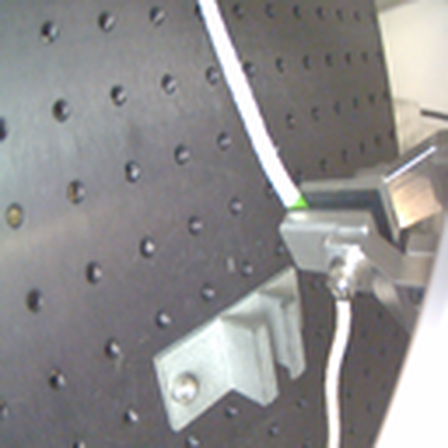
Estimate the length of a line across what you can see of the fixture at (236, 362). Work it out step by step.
True size ≈ 6.9 cm
Edge pixels: (164, 411), (298, 322)
Size in pixels = √((298 - 164)² + (411 - 322)²) = 161 px
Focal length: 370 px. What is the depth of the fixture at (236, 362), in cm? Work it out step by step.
Depth = focal length · true size / size in pixels = 370 · 6.9 / 161 = 15.9 cm
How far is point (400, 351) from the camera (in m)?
0.287
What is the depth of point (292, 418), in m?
0.204
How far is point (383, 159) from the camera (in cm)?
26.7
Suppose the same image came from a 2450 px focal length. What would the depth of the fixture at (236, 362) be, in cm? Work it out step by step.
Depth = focal length · true size / size in pixels = 2450 · 6.9 / 161 = 105.0 cm
